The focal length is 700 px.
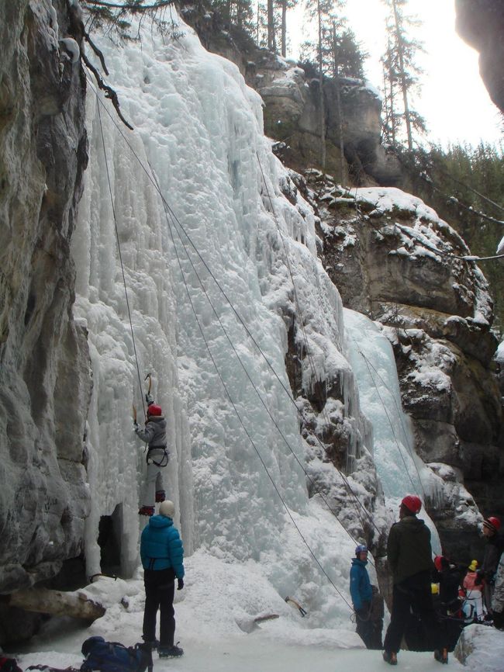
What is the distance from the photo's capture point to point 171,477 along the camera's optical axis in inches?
309

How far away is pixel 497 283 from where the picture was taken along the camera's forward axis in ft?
84.8

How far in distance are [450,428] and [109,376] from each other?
43.3 feet

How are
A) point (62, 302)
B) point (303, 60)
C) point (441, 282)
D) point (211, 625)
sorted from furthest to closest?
point (303, 60) → point (441, 282) → point (211, 625) → point (62, 302)

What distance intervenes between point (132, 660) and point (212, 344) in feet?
18.7

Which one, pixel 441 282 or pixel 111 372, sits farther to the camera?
pixel 441 282

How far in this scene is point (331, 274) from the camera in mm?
20078

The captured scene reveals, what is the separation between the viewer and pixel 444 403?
720 inches

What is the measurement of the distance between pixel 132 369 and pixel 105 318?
25.2 inches

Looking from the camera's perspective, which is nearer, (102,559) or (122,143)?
(102,559)

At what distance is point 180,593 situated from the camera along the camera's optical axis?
23.6 feet

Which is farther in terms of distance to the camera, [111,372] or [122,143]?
[122,143]

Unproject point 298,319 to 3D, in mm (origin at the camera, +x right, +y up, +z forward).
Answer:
(841, 299, 12484)

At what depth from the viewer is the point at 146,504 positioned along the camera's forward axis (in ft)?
23.7

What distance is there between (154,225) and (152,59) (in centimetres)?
378

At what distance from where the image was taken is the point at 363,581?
707 centimetres

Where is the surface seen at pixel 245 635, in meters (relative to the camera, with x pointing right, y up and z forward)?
(-0.07, -2.96, 6.88)

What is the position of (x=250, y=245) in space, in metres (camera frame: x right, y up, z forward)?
(-0.03, 1.55, 11.95)

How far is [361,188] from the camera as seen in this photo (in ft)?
75.9

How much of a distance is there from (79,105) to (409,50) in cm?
2813

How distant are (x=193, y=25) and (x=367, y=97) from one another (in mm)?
8826

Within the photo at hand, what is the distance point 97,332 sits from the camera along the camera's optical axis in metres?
7.52

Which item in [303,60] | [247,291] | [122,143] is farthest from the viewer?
[303,60]
